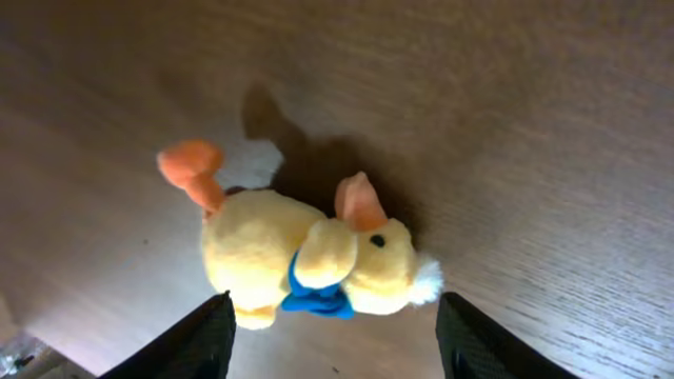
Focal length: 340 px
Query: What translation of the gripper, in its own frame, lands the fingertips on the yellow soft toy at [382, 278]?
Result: 2.1 cm right; 3.3 cm down; 5.3 cm forward
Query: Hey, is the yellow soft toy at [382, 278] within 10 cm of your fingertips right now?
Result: Yes
